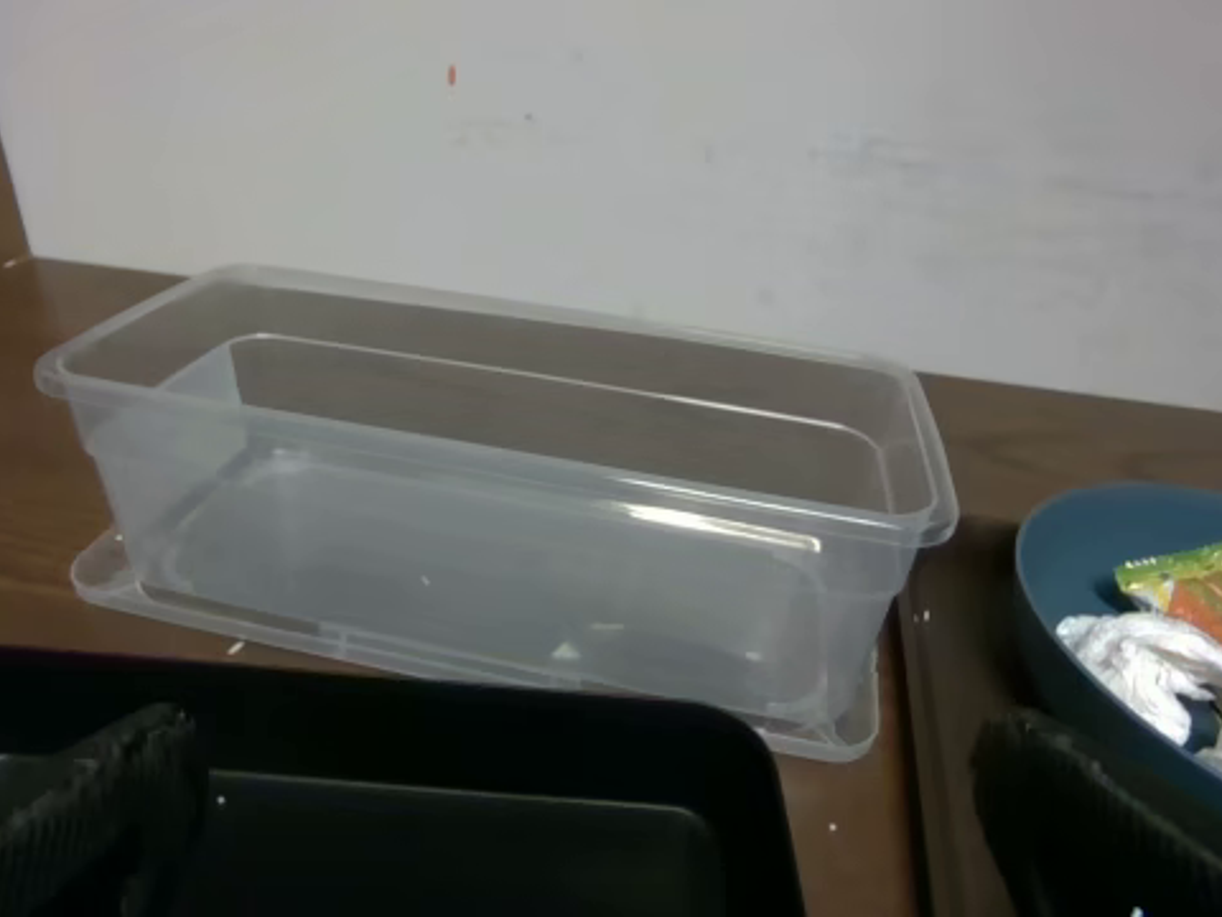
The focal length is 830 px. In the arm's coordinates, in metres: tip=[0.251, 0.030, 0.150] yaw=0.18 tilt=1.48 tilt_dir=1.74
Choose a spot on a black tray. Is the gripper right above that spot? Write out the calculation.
Black tray: pixel (408, 816)
Going straight down, the gripper lands: below the image
Offset right in the image ≈ -0.042 m
Offset up in the image ≈ 0.102 m
Image right, in the arm's axes = (cos(yaw), sin(yaw)) = (cos(0.18), sin(0.18)) = (0.984, 0.179)
Image up, in the arm's axes = (-sin(yaw), cos(yaw)) = (-0.179, 0.984)
Move = offset right · image right + offset up · image up = -0.042 · (0.984, 0.179) + 0.102 · (-0.179, 0.984) = (-0.060, 0.093) m
New position = tip + move = (0.251, 0.030) + (-0.060, 0.093) = (0.191, 0.123) m
Length of the move = √((-0.060)² + 0.093²) = 0.111 m
Lined up (within 0.02 m)? 0.111 ≥ 0.02, so no
